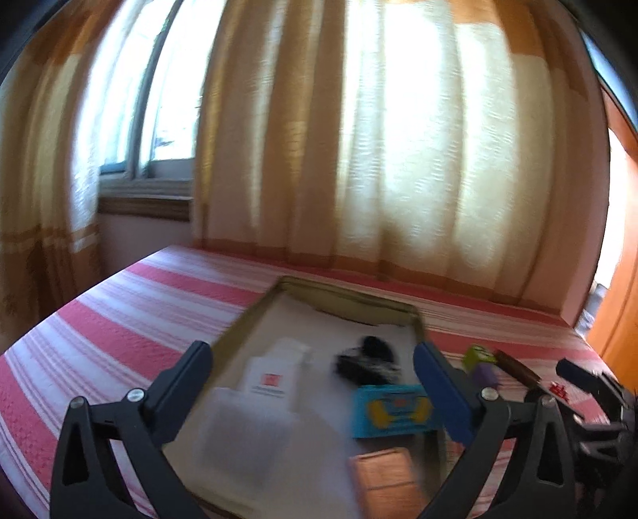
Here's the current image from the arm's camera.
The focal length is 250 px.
Identify the one closer to the camera: the spot at pixel (492, 262) or the spot at pixel (235, 77). the spot at pixel (235, 77)
distance from camera to the spot at pixel (364, 408)? (in cm) Roughly is fine. 16 cm
Using depth, how far is the spot at pixel (318, 464) from the spot at pixel (492, 262)? (in cm) Roughly is fine. 54 cm
what depth is the spot at pixel (318, 464) at
(in cm) Roughly is fine. 14 cm
How much larger is the depth of the spot at pixel (125, 242) than that of the spot at pixel (362, 303)? (in cm) Roughly is fine. 26 cm
